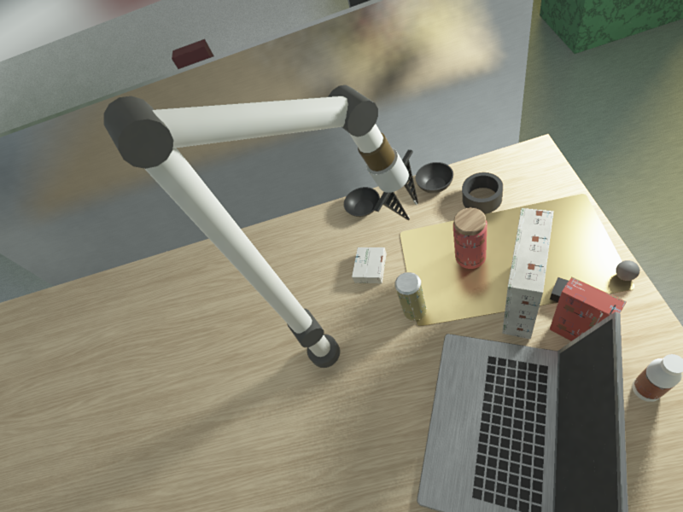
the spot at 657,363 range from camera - 0.71 m
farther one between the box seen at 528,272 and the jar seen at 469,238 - the jar
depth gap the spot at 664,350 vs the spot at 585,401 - 0.12 m
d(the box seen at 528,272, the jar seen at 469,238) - 0.18 m
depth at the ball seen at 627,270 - 0.88 m
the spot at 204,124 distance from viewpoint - 0.47 m
